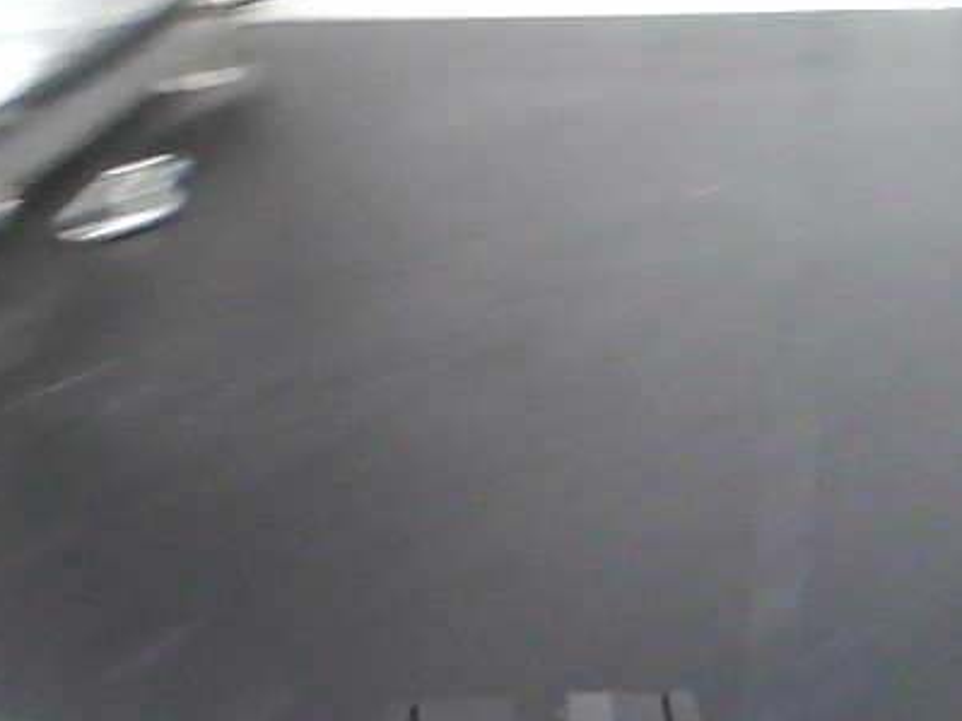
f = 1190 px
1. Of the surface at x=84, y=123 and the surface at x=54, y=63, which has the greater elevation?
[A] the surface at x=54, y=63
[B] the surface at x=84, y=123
[A]
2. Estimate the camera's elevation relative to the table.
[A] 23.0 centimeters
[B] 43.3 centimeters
[A]
